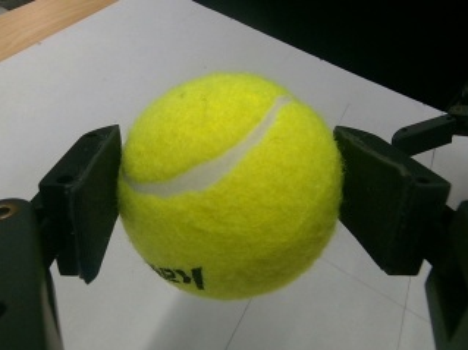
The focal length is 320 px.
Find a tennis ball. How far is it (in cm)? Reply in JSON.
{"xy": [229, 185], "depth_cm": 6.3}
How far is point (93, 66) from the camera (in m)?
0.316
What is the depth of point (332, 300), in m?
0.209
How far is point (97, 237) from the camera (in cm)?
8.3
